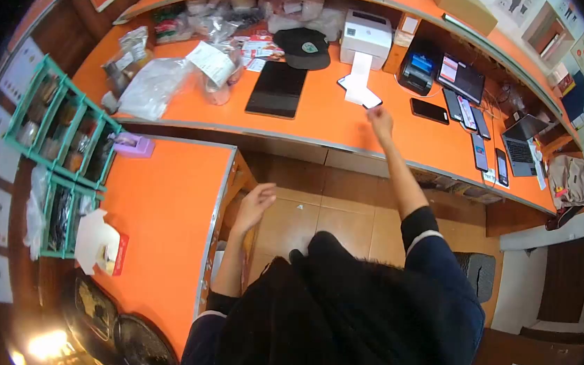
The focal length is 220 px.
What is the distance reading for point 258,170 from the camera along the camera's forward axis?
1.56 m

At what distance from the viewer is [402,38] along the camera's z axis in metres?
0.54

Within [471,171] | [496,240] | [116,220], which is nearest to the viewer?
[471,171]

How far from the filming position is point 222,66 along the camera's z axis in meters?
0.54

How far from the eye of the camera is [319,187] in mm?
1520

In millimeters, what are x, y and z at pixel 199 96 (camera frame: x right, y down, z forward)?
(-322, -297, 650)

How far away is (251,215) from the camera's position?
454mm

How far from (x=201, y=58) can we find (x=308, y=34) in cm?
44.0

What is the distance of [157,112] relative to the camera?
25.32 inches

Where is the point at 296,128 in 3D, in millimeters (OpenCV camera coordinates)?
(12, -167, 648)

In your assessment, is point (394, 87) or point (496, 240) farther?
point (496, 240)

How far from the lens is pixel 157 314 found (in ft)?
1.83

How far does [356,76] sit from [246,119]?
1.326ft

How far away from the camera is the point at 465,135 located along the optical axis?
0.62 metres

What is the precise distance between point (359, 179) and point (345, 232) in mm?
377

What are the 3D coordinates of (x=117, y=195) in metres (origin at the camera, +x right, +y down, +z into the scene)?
(-0.724, 0.045, 0.667)

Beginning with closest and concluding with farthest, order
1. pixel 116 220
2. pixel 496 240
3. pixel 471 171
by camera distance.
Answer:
pixel 471 171
pixel 116 220
pixel 496 240

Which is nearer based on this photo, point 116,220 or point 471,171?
point 471,171

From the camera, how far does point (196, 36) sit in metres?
0.79

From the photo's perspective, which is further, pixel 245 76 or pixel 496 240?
pixel 496 240

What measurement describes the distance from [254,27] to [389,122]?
0.74m

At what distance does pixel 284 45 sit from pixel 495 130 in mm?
1013

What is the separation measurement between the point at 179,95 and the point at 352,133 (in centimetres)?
61.9
